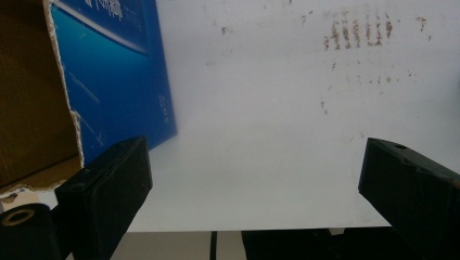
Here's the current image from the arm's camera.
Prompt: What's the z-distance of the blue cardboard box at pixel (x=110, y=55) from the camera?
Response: Around 17.4 cm

